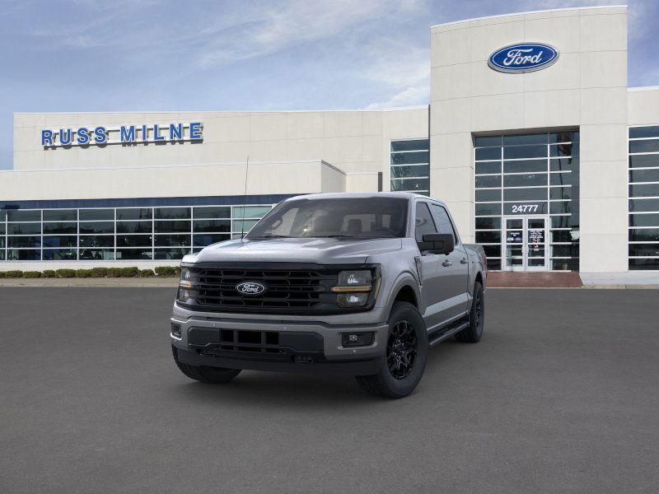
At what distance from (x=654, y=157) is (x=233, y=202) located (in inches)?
810

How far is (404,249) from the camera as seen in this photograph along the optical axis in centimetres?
667

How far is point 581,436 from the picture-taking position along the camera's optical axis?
16.5 ft

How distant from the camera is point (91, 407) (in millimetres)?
6016

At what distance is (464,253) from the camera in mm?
9062

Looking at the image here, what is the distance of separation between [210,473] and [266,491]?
501 mm

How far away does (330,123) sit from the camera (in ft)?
122

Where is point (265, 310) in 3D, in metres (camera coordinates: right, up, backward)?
(-0.58, -0.58, -5.83)

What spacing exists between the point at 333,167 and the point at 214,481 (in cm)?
3082

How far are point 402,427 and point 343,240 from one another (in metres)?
2.07

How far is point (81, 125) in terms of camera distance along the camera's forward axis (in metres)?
41.2

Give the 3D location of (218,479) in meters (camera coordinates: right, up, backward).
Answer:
(-0.71, -1.48, -4.12)

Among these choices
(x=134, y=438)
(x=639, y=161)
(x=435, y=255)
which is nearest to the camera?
(x=134, y=438)

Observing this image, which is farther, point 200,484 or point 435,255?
point 435,255

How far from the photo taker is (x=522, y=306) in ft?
51.6

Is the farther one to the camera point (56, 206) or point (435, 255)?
point (56, 206)

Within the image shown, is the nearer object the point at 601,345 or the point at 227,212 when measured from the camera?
the point at 601,345

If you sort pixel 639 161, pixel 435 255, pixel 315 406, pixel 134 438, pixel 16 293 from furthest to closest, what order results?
1. pixel 639 161
2. pixel 16 293
3. pixel 435 255
4. pixel 315 406
5. pixel 134 438

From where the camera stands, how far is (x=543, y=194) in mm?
31516

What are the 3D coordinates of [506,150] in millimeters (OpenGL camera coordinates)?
(8734, 4784, -32000)

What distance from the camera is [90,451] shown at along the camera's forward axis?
186 inches

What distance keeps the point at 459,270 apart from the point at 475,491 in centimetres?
493

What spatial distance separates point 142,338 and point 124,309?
539 cm
